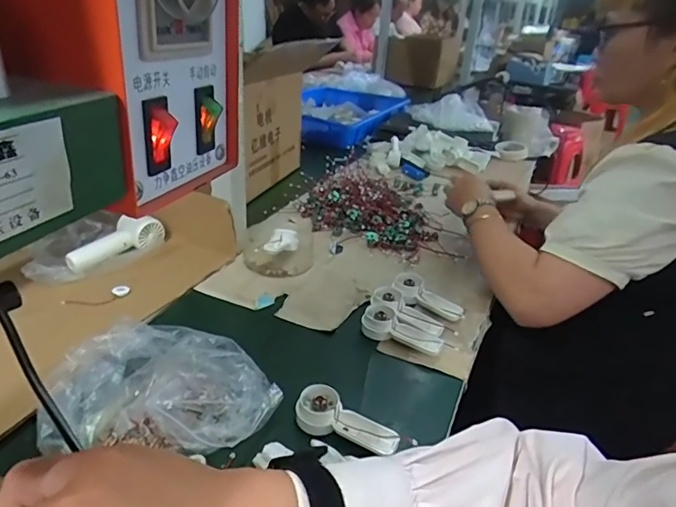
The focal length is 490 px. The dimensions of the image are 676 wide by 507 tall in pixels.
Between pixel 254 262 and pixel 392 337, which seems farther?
pixel 254 262

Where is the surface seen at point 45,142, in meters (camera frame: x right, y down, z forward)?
(-0.088, -0.033, 0.147)

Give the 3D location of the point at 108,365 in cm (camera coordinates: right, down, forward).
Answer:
(-24.1, 11.8, 51.3)

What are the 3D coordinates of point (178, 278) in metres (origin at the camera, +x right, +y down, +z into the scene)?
(-0.246, 0.039, 0.752)

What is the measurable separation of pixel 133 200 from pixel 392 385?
46.9 centimetres

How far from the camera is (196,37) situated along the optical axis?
208 mm

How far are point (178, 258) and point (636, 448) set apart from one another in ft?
2.601

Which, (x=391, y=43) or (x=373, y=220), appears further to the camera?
(x=391, y=43)

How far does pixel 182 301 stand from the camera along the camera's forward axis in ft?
2.306

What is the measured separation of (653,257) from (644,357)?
169 mm

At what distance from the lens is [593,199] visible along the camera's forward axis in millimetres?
667

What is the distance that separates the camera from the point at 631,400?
2.470 ft

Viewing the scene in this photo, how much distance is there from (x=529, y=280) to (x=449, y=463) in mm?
463

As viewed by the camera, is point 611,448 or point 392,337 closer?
point 392,337

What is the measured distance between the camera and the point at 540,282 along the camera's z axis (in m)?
0.698

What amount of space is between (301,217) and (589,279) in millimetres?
510

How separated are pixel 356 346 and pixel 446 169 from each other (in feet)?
2.723

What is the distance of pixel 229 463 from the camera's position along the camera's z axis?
0.470 m

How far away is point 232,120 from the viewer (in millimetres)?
253

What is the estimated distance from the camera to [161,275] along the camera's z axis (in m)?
0.745

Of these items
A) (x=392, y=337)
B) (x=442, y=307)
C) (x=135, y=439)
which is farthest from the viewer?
(x=442, y=307)

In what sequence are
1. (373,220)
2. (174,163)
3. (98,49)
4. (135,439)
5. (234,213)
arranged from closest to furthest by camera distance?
(98,49)
(174,163)
(135,439)
(234,213)
(373,220)

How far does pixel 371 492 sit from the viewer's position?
0.286 meters
